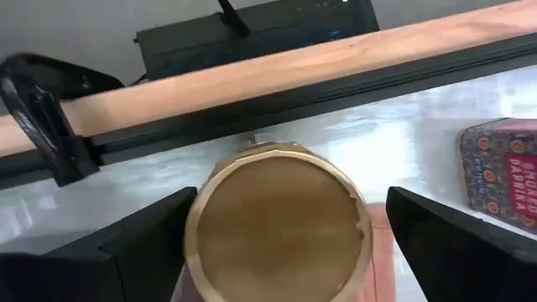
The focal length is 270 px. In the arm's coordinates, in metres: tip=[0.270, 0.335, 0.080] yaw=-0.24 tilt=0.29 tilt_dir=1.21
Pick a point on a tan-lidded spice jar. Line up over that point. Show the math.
Tan-lidded spice jar: at (277, 221)
Spot straight below the gripper: (295, 200)
Offset right in the picture ≈ -0.008 m
Offset up in the picture ≈ 0.000 m
Picture right, in the arm's axes = (cos(yaw), sin(yaw)) = (cos(-0.24), sin(-0.24)) = (0.971, -0.238)
Picture up, in the arm's axes = (-sin(yaw), cos(yaw)) = (0.238, 0.971)
Move = offset right × picture right + offset up × picture up = -0.008 × (0.971, -0.238) + 0.000 × (0.238, 0.971) = (-0.008, 0.002) m
Goal = tip + move = (0.270, 0.335) + (-0.008, 0.002) = (0.262, 0.337) m
Distance to move = √((-0.008)² + 0.002²) = 0.008 m
Lined up before moving (within 0.02 m)? 0.008 < 0.02, so yes
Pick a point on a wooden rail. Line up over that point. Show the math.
Wooden rail: at (252, 76)
Spot straight below the gripper: (295, 200)
Offset right in the picture ≈ -0.019 m
Offset up in the picture ≈ 0.064 m
Picture right, in the arm's axes = (cos(yaw), sin(yaw)) = (cos(-0.24), sin(-0.24)) = (0.971, -0.238)
Picture up, in the arm's axes = (-sin(yaw), cos(yaw)) = (0.238, 0.971)
Move = offset right × picture right + offset up × picture up = -0.019 × (0.971, -0.238) + 0.064 × (0.238, 0.971) = (-0.003, 0.067) m
Goal = tip + move = (0.270, 0.335) + (-0.003, 0.067) = (0.267, 0.402) m
Distance to move = √((-0.003)² + 0.067²) = 0.067 m
Lined up before moving (within 0.02 m)? 0.067 ≥ 0.02, so no
